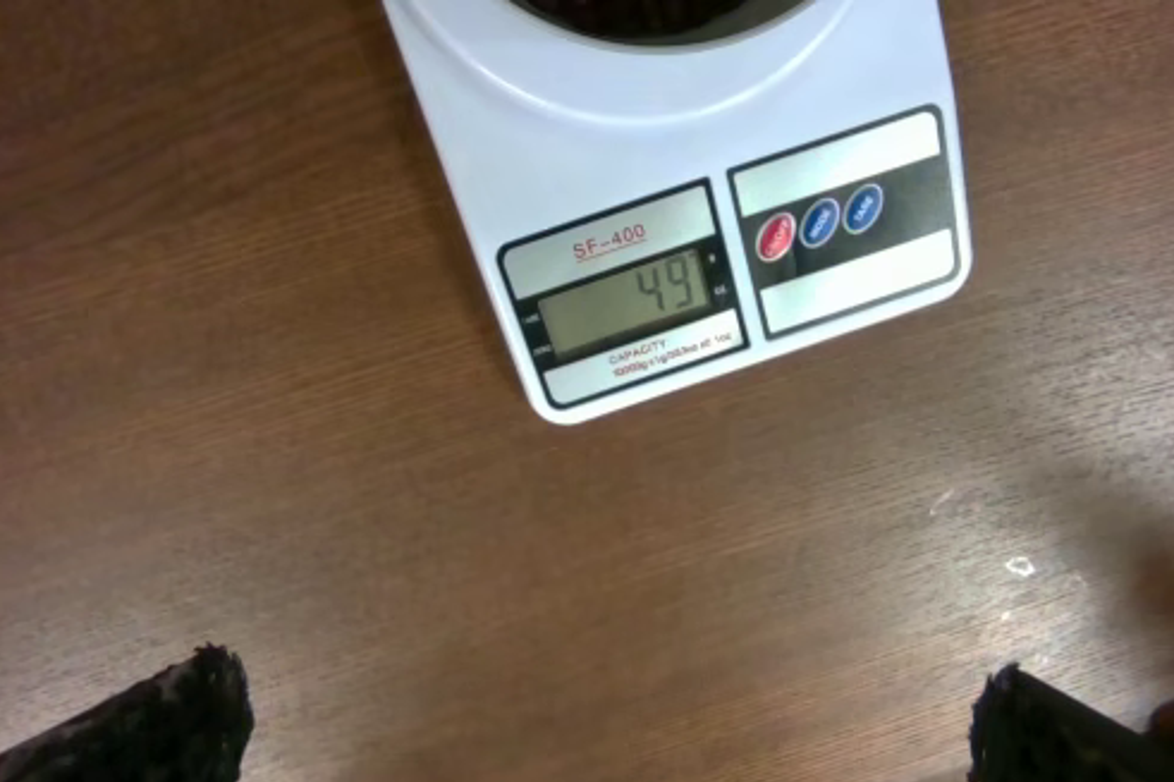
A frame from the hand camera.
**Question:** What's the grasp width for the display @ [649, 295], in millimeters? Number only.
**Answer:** 19

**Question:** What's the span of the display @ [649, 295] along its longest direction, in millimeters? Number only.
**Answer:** 51

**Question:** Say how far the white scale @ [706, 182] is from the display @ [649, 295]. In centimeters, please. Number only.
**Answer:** 4

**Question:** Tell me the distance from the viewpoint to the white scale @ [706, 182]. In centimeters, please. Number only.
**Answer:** 23

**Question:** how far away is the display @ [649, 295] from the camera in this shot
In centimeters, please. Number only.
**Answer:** 24

